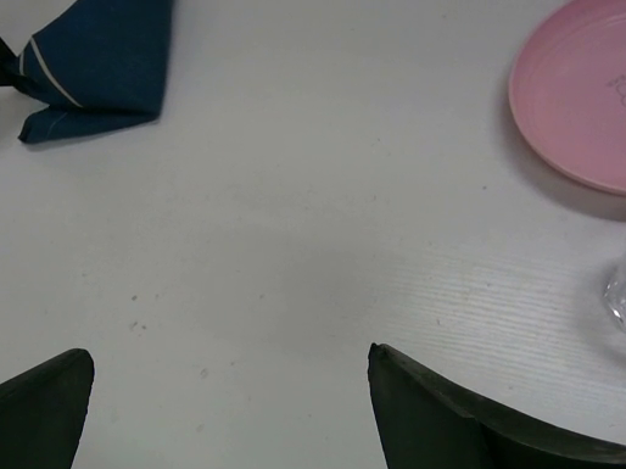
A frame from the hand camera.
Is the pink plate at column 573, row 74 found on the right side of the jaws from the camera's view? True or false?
True
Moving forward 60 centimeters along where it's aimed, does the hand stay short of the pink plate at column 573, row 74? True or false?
False
